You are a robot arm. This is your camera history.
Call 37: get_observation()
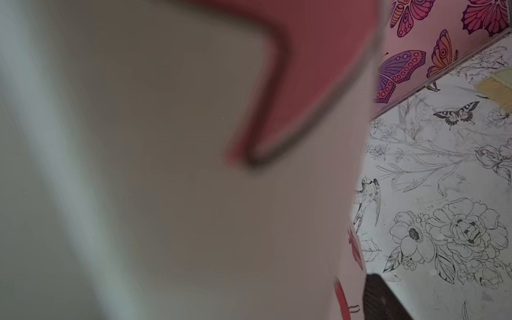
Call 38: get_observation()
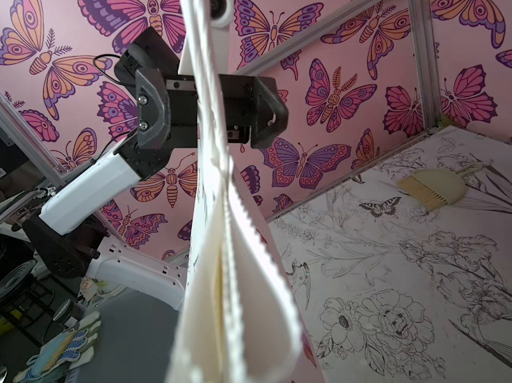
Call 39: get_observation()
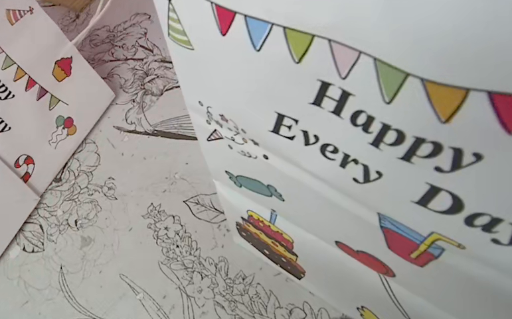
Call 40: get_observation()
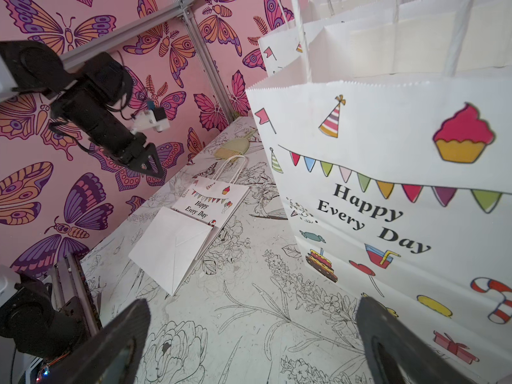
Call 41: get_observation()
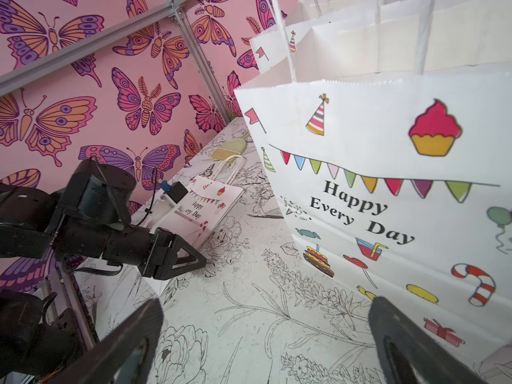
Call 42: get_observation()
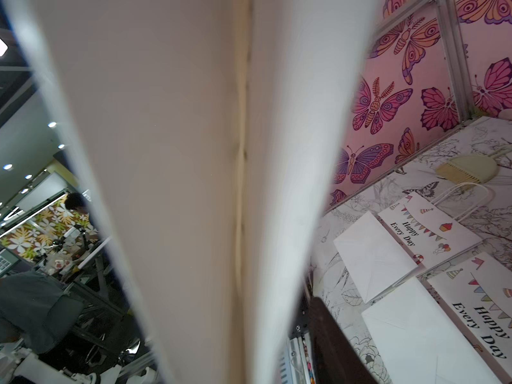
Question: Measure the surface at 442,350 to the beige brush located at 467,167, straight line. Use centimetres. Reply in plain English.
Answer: Straight line: 45.0 cm.

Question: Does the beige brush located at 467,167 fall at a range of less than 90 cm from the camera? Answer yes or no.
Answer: Yes.

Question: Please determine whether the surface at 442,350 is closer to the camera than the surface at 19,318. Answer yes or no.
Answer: Yes.

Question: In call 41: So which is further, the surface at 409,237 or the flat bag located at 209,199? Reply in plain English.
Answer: That's the flat bag located at 209,199.

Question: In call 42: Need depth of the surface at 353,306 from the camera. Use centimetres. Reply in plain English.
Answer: About 50.1 cm.

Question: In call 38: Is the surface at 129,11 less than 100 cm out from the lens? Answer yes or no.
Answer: Yes.

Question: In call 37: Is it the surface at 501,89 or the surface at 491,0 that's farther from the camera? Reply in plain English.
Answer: It would be the surface at 491,0.

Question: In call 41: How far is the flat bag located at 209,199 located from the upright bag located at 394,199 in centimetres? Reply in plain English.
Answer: I get 47.6 cm.

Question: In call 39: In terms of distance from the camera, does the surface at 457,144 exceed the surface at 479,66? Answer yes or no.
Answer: Yes.

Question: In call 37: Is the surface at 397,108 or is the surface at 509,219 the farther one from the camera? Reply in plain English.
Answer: The surface at 397,108 lies farther out.

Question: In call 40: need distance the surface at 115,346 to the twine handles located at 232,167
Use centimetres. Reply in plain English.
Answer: Best guess: 57.8 cm.

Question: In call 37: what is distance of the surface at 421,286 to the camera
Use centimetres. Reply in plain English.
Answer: Looks like 41.2 cm.

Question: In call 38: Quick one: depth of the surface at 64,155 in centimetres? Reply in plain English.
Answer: 64.0 cm, roughly.

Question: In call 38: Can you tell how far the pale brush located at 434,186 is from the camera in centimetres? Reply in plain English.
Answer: Around 67.1 cm.

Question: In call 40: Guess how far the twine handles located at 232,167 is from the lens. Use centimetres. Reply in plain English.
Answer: Somewhere near 63.9 cm.

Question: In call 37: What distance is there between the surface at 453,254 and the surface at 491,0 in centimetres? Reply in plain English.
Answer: About 64.5 cm.

